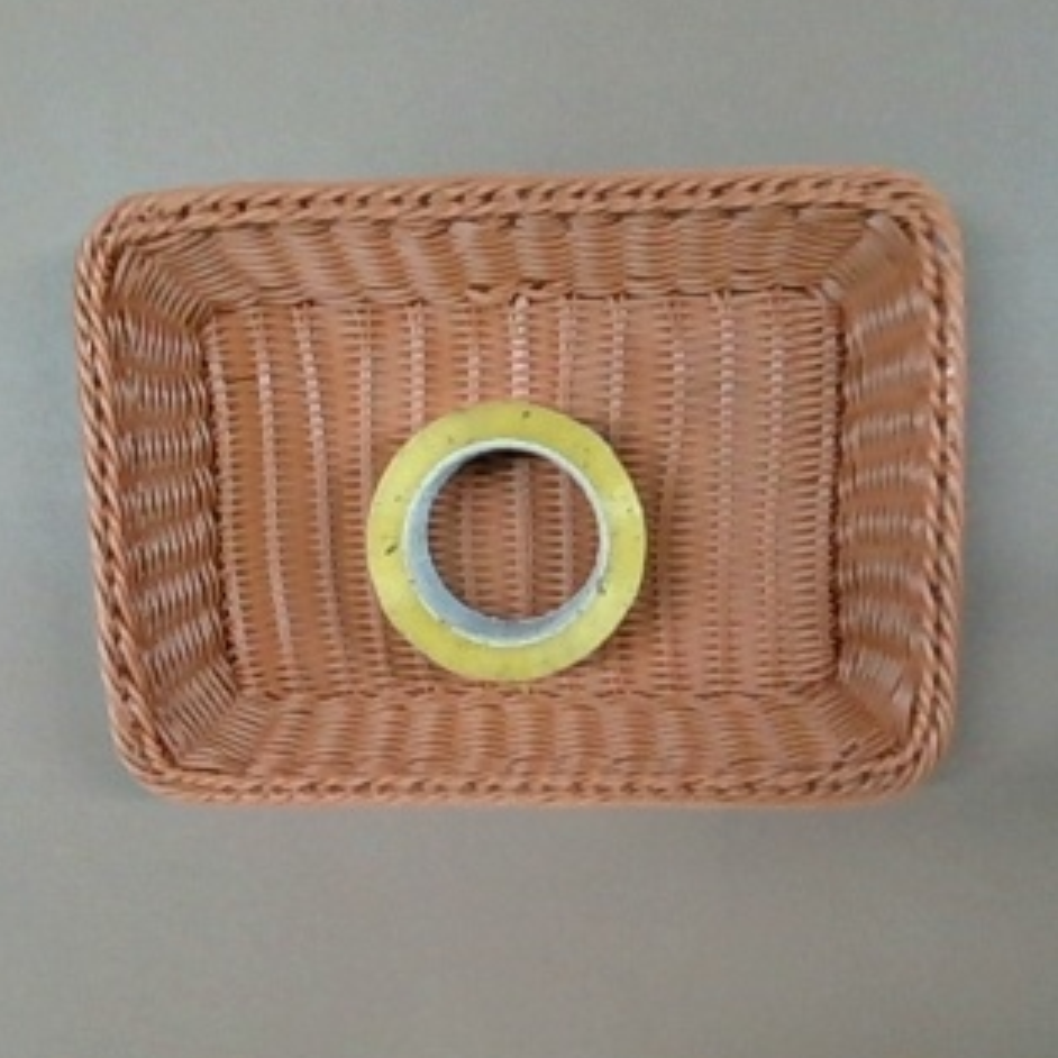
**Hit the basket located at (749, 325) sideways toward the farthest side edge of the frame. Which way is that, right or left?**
left

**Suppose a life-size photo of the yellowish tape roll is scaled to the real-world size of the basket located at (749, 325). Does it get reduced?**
no

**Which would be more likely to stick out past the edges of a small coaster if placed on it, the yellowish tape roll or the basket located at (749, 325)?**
the basket

